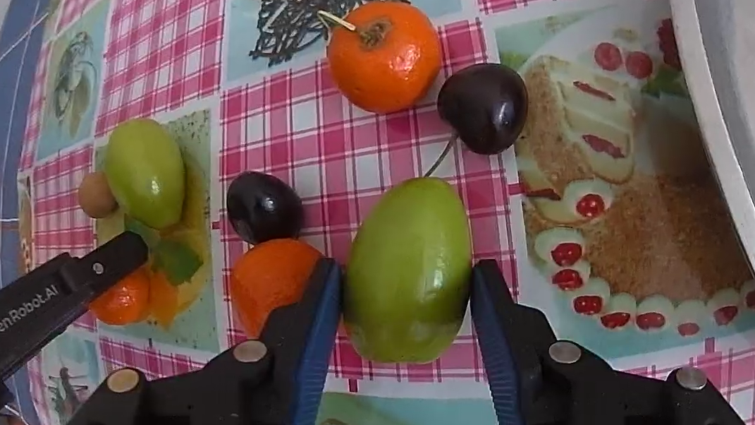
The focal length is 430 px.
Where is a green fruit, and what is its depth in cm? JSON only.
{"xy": [407, 277], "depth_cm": 10.8}
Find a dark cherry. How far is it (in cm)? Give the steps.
Location: (481, 102)
Edge pixels: (460, 71), (515, 138)
Size in pixels = sqrt((515 - 460)**2 + (138 - 71)**2) = 87 px
True size ~ 2.6 cm
Distance = focal length * true size / size in pixels = 430 * 2.6 / 87 = 12.9 cm
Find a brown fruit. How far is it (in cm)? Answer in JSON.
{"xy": [97, 201], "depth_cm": 19.7}
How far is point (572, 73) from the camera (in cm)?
13.4
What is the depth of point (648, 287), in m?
0.11
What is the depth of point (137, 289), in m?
0.18
